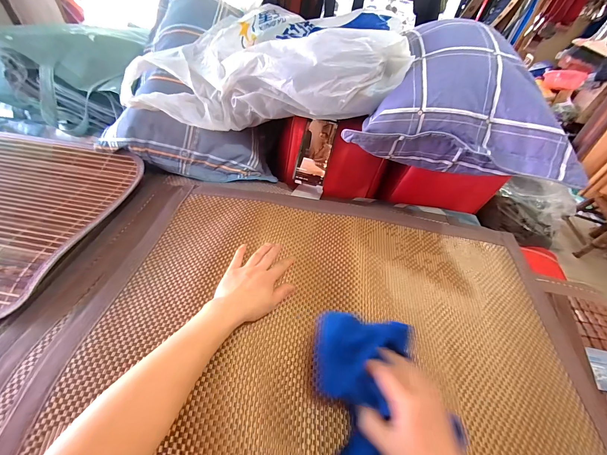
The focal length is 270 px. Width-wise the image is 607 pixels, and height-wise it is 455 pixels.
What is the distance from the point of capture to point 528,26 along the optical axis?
91.6 cm

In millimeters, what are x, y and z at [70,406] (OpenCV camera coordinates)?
(-271, 207, 311)

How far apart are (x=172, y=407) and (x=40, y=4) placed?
1.376 meters

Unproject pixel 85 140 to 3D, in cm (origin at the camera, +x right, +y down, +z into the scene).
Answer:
(-53.1, -21.2, 65.0)

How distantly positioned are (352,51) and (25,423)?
0.669 metres

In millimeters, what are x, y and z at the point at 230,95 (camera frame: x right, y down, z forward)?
(-151, -276, 556)

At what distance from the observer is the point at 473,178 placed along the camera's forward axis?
0.690 meters

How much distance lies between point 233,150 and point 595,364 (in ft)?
2.681

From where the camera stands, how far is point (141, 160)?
0.601 m

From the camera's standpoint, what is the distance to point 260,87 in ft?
1.789

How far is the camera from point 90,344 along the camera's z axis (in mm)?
352

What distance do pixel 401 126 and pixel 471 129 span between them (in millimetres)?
124

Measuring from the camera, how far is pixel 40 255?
1.366 feet

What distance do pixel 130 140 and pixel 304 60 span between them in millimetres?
405

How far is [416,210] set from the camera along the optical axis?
0.680 metres

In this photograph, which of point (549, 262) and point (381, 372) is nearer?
point (381, 372)

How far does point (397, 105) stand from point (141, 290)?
0.526 metres

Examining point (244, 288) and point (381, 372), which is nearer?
point (381, 372)

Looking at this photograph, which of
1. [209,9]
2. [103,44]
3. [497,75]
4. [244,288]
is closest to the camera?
[244,288]

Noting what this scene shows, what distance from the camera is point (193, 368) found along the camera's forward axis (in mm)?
309

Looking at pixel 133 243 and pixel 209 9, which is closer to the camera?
pixel 133 243

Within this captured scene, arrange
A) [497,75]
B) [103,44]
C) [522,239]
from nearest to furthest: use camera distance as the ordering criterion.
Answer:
[497,75], [103,44], [522,239]

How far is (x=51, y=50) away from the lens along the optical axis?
62.7 cm
